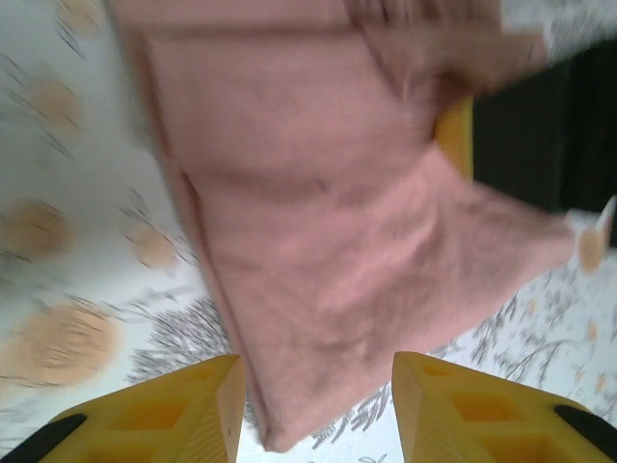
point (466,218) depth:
0.20 metres
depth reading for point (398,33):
0.18 metres
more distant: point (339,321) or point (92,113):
point (339,321)
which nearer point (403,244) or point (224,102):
point (224,102)
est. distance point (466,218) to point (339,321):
0.09 metres
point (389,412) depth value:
0.20 metres
